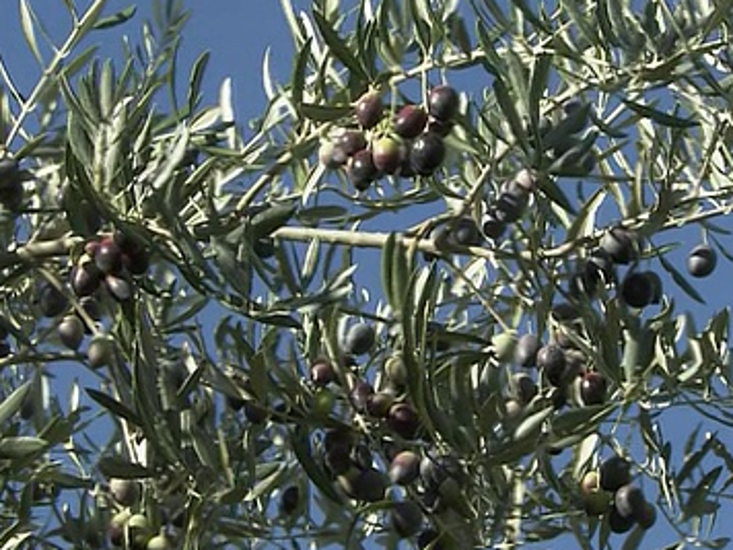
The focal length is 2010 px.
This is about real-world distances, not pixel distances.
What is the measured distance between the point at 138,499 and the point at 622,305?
0.73 m

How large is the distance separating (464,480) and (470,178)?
41 cm

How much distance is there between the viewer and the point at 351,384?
2.70m

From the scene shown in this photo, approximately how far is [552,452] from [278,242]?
0.45m

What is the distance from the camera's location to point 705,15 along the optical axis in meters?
2.63

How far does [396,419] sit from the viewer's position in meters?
2.62

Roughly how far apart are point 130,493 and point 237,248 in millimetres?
510

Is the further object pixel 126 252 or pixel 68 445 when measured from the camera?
pixel 68 445

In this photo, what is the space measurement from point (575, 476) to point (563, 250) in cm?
44

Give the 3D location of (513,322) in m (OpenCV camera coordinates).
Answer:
(0.22, 0.07, 2.97)

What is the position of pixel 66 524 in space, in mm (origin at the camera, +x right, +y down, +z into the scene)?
(-420, 350, 2812)

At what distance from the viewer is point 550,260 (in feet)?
8.70

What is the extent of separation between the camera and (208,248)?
259 cm

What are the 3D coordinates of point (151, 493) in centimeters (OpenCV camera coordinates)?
(-30, 30, 278)

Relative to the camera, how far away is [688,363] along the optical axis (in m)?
2.79

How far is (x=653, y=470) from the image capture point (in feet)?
9.49

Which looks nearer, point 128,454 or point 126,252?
point 126,252

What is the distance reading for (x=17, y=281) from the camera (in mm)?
2977

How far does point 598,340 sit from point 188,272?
1.86 feet

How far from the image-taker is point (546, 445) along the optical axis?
2.50 metres
